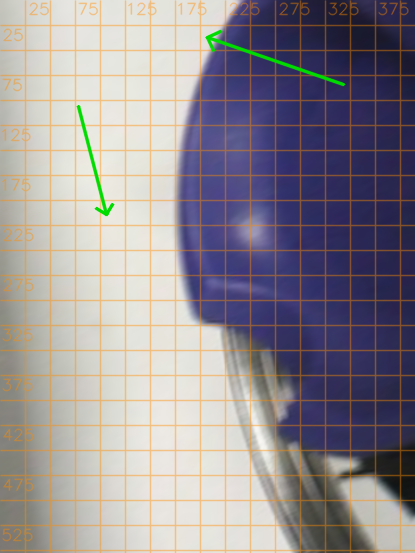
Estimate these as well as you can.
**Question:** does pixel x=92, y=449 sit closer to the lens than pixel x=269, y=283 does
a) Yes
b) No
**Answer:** b

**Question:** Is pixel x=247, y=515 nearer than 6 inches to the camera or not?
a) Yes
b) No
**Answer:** b

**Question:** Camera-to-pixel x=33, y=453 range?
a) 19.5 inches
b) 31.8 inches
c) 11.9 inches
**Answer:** c

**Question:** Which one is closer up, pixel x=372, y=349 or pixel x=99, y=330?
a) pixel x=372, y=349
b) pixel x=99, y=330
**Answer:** a

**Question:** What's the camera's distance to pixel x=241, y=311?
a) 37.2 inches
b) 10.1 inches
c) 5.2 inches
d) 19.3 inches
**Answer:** c

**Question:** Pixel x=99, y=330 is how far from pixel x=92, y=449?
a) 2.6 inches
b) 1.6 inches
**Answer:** b

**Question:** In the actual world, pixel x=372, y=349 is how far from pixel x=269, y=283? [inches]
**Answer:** 0.7 inches.

